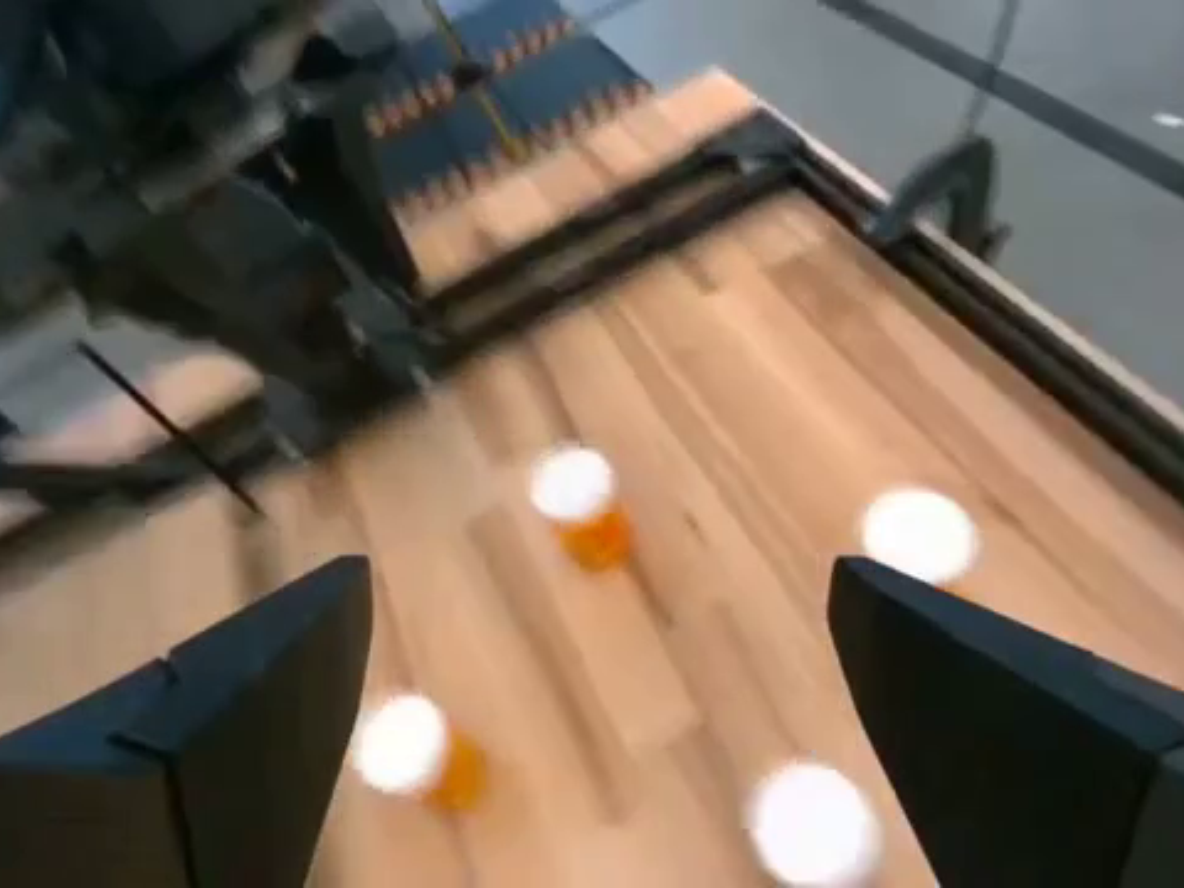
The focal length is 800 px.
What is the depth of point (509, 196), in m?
0.695
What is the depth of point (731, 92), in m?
0.678
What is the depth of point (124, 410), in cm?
69.4
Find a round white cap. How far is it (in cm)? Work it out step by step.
Location: (400, 741)
Edge pixels: (400, 696), (400, 793)
Size in the image = 793 − 696 = 97 px
Actual size ≈ 4.3 cm
Depth = focal length × actual size ÷ size in the image = 800 × 4.3 ÷ 97 = 35.5 cm
